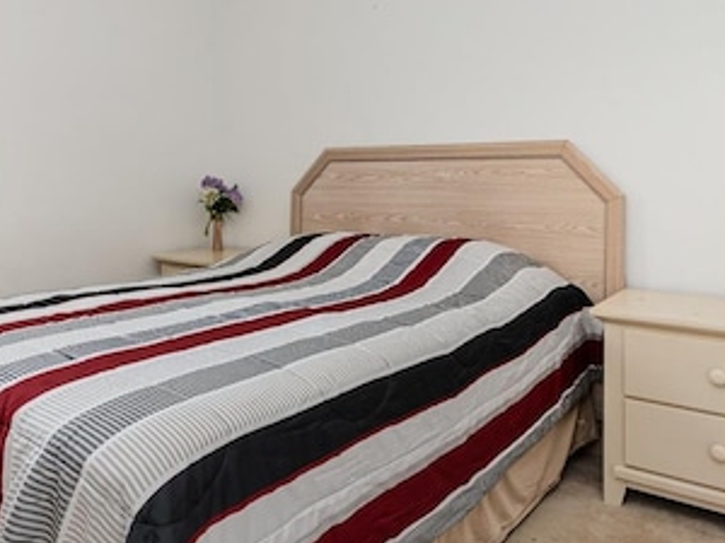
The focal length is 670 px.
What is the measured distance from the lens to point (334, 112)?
10.6 feet

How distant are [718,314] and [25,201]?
271cm

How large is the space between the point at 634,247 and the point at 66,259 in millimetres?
2448

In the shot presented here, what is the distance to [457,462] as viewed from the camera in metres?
1.71

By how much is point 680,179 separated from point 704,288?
38 centimetres

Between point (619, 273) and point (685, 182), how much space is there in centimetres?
39

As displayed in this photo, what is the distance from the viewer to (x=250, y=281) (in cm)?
240

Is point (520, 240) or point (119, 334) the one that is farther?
point (520, 240)

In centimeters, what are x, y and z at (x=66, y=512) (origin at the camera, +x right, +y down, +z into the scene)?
(-46, 37, 109)

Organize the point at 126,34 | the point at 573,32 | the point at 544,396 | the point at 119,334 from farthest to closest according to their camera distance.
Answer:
the point at 126,34 > the point at 573,32 > the point at 544,396 > the point at 119,334

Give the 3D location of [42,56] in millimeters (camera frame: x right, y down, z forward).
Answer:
(-1449, -976, 2871)

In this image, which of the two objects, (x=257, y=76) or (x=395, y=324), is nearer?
(x=395, y=324)

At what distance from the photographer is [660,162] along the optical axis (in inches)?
94.6

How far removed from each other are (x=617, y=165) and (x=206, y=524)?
6.52ft

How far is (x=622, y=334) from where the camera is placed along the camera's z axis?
6.90ft

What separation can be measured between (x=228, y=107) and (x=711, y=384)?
2.67 meters

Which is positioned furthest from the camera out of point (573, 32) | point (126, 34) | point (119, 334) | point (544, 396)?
point (126, 34)

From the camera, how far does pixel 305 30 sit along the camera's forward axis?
3.25 m

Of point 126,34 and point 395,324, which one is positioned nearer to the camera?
point 395,324

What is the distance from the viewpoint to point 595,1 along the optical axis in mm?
2451

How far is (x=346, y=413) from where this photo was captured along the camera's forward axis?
4.56 ft

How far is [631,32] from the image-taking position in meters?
2.39

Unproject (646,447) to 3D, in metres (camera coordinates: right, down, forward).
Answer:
(0.83, 0.50, 2.11)
